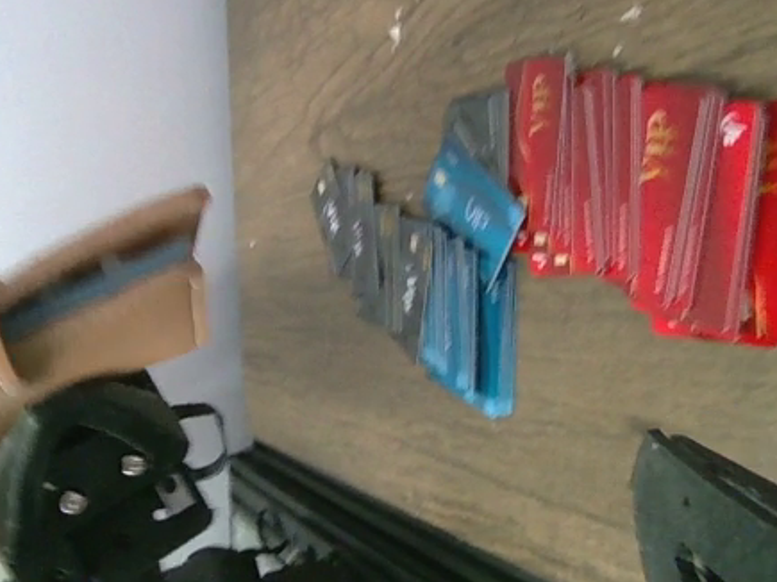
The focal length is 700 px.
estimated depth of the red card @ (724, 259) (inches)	10.2
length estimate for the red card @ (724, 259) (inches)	3.5
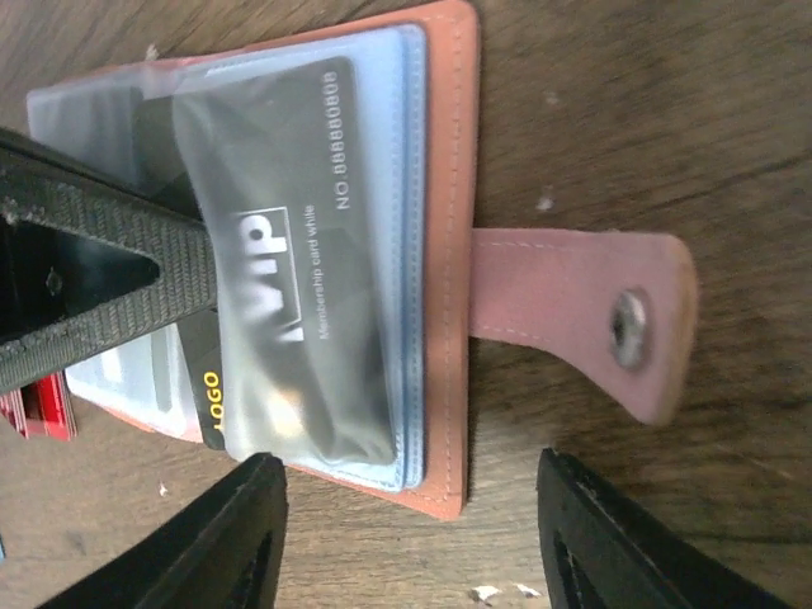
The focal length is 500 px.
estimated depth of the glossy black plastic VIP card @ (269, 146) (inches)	4.1
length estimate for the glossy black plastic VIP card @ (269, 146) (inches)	3.3
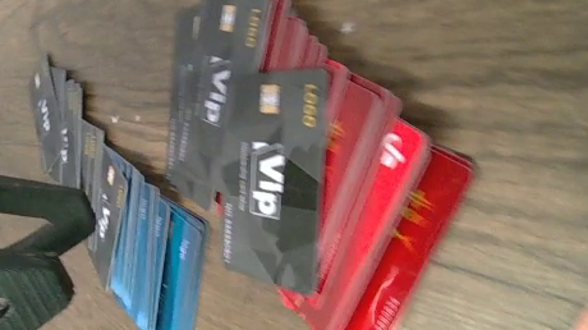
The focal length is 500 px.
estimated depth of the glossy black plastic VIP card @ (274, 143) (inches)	7.9
